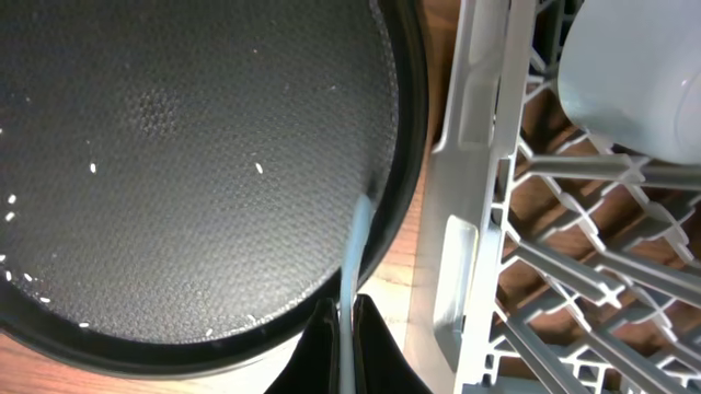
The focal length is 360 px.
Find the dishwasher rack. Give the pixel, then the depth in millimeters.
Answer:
(471, 109), 174 millimeters

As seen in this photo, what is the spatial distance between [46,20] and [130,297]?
7.69 inches

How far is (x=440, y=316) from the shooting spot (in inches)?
6.98

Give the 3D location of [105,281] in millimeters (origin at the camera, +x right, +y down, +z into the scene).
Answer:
(-172, 61, 251)

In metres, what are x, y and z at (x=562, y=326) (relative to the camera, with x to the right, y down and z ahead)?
(0.146, 0.089, 0.239)

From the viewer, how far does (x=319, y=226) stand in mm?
238

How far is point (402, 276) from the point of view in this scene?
243 millimetres

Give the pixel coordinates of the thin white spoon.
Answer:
(357, 246)

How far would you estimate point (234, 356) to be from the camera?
243 mm

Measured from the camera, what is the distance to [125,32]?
233mm

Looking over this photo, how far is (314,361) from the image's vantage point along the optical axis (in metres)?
0.065

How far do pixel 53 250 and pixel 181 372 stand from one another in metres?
0.126

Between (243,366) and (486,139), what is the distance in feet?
0.691

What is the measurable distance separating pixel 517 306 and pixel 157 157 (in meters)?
0.264

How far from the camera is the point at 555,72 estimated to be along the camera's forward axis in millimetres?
204

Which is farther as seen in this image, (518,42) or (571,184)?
(571,184)

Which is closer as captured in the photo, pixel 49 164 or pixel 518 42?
pixel 518 42

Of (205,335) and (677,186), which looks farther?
(205,335)

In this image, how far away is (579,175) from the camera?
0.568 feet
